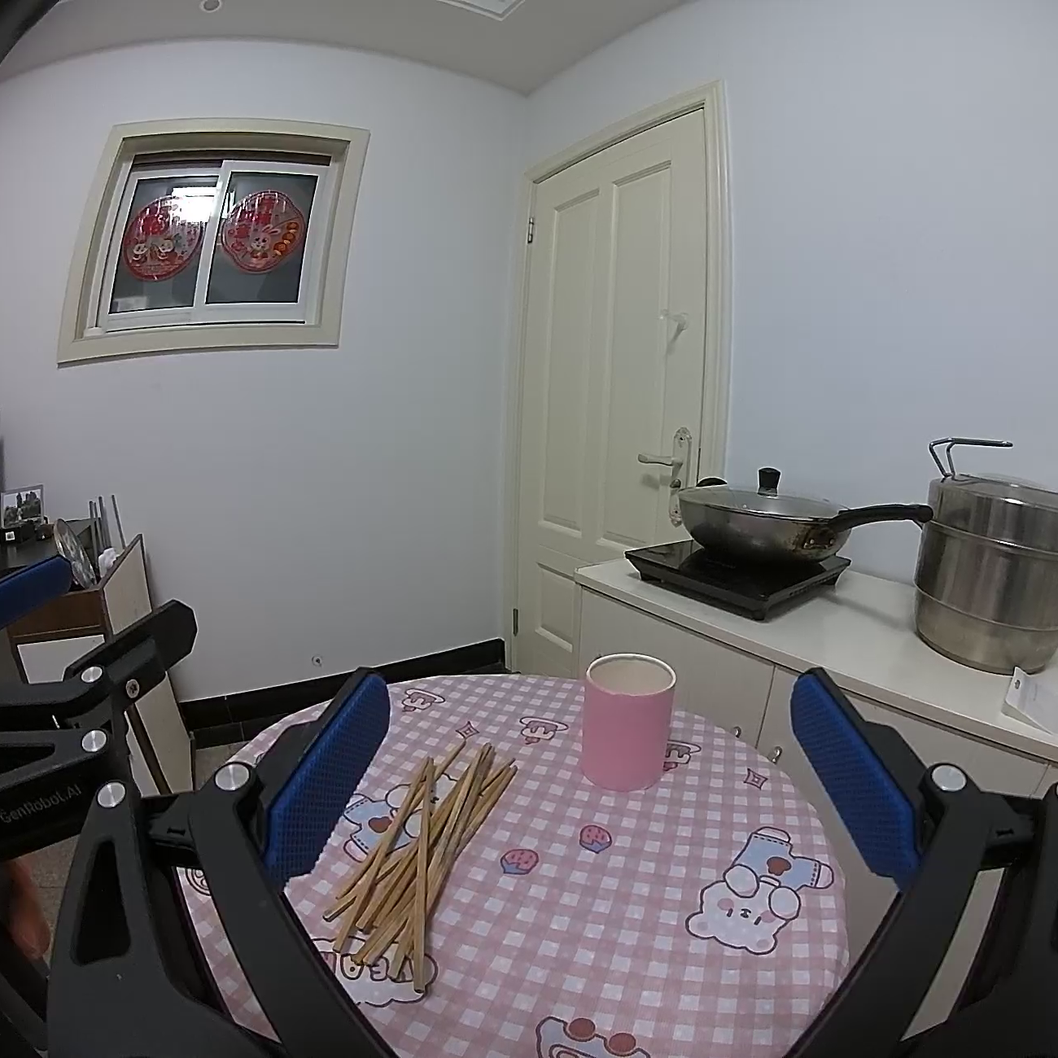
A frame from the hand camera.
Operator: Imagine walking toward the camera from a point far beyond both objects along its line of sight. Which would you reach second, the pink cup or the wok?
Robot: the pink cup
Operator: Cutting a taut straight cable from the camera to each object, which object, the pink cup or the wok, gets the longer cable?
Robot: the wok
Operator: If this photo were flipped top to bottom, which half would the wok appear in, right or left?
Robot: right
Operator: Scanning sideways across the image, starting from which edge, right or left, would the wok turn up sooner?
Robot: right
Operator: With pixel rows counted downward from the top edge, which has the larger row number, the wok or the pink cup?
Robot: the pink cup
Operator: Suppose the planner mirrors the frame horizontally. Which side, left or right, holds the steel steamer pot near (1003, 567)?
Robot: left
